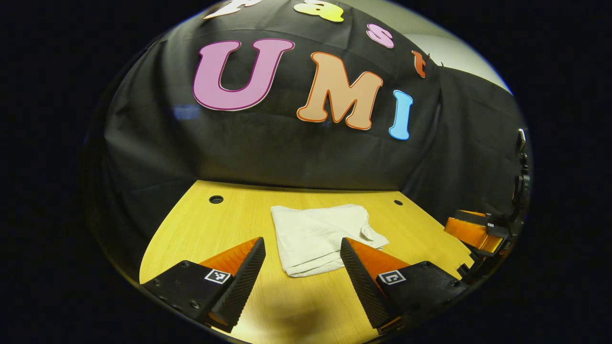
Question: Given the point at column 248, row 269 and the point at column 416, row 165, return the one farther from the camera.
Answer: The point at column 416, row 165.

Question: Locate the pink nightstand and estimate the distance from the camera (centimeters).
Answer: I can't answer that: there isn't a pink nightstand in the photo.

